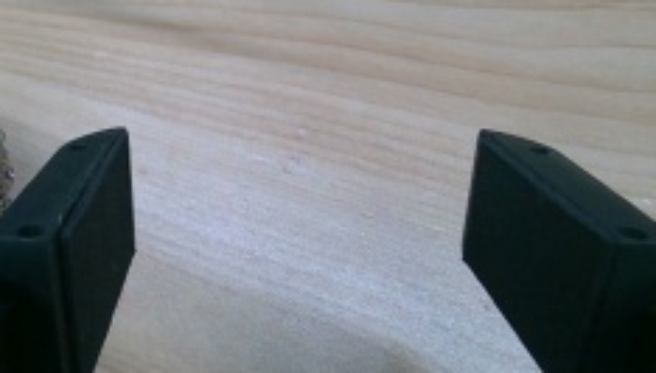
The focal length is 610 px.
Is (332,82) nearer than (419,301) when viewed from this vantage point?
No

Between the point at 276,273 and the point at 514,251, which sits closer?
the point at 514,251

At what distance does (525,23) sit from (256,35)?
0.256ft

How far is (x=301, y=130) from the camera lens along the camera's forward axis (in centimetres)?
15.7

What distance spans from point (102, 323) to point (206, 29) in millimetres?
115

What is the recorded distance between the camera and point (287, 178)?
149 millimetres

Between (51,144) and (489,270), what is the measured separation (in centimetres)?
11.2

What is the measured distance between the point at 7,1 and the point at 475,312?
163mm

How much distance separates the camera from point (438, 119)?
16.1 centimetres

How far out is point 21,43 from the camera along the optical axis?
169mm

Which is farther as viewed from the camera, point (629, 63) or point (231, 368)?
point (629, 63)

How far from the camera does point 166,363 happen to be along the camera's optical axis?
0.404 ft

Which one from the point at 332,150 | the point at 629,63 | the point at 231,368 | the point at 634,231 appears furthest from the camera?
the point at 629,63

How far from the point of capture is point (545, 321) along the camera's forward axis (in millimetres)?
84

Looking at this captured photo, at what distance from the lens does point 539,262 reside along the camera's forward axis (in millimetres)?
85

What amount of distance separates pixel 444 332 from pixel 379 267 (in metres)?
0.02

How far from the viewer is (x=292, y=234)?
0.14m

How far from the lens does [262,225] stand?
141 mm

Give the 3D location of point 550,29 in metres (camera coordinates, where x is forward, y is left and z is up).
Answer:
(0.182, -0.063, 0.045)

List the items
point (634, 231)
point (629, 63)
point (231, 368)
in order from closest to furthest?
point (634, 231) < point (231, 368) < point (629, 63)

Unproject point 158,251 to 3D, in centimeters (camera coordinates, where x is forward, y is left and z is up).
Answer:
(13.6, 3.9, -1.5)

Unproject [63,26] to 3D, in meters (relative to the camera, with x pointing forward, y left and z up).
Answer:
(0.174, 0.080, 0.048)

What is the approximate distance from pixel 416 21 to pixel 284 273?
0.292 feet
